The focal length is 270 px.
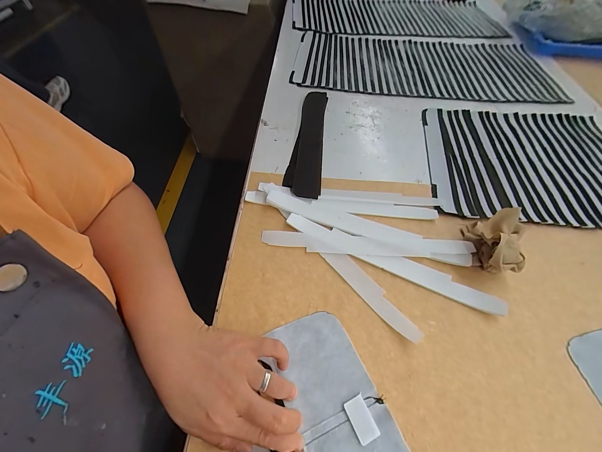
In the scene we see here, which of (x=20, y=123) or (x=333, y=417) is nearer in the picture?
(x=20, y=123)

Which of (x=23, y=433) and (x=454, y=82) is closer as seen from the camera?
(x=23, y=433)

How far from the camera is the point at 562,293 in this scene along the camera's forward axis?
0.309m

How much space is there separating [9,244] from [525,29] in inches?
37.81

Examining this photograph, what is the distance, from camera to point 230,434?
0.204m

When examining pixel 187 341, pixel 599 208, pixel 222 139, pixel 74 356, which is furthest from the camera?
pixel 222 139

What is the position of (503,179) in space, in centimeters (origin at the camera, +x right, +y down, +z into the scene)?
(31.9, -7.3, 43.0)

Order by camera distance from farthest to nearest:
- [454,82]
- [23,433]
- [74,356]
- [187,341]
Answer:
[454,82]
[187,341]
[74,356]
[23,433]

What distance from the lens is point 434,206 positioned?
37.8cm

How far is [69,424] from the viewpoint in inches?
6.20

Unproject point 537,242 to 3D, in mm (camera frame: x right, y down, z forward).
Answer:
(295, 21, 340)

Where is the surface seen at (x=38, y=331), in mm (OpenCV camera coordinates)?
(-147, 59, 153)

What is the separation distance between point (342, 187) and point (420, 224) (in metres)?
0.119

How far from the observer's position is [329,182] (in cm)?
40.9

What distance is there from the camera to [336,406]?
0.804ft

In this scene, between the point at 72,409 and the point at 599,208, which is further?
the point at 599,208

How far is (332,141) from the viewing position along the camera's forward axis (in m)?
0.462

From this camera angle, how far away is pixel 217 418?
0.204 meters

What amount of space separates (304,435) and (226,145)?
1285mm

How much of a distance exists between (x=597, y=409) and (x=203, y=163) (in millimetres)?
1536

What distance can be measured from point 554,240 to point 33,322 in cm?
51.2

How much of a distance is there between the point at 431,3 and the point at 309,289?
972 mm

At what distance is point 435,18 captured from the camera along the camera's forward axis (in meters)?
0.871
